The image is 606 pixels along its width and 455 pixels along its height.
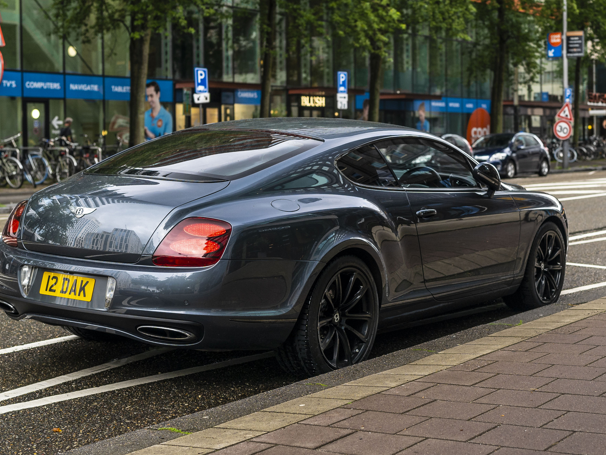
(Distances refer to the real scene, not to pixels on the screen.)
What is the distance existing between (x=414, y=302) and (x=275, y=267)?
4.36 ft

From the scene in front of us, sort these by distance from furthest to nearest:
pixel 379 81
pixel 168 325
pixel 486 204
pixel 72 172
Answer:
pixel 379 81 > pixel 72 172 > pixel 486 204 > pixel 168 325

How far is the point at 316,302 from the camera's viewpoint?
561 cm

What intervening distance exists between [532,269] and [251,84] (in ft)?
105

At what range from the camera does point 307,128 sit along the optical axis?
6.43 m

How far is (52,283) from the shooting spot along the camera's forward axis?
5.56m

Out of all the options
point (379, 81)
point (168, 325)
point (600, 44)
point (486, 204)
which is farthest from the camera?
point (600, 44)

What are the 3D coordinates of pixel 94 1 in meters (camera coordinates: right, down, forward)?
(-5.31, -5.78, 27.35)

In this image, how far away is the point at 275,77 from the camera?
3963cm

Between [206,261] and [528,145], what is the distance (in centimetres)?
2805

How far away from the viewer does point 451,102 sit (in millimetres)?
49958

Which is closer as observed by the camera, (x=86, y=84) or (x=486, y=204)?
(x=486, y=204)

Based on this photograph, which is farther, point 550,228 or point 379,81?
point 379,81

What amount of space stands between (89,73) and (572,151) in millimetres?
19170

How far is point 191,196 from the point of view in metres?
5.46

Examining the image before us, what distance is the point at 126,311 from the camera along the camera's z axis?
5265 millimetres

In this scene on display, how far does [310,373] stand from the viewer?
18.6 ft

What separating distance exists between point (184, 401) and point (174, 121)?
1247 inches

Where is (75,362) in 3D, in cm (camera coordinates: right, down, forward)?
(-130, 77, 627)

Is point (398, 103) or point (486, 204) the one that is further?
point (398, 103)

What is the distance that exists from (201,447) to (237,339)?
126 cm

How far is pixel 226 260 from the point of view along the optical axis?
522 centimetres

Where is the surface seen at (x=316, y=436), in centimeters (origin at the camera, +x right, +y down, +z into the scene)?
(6, 81, 418)
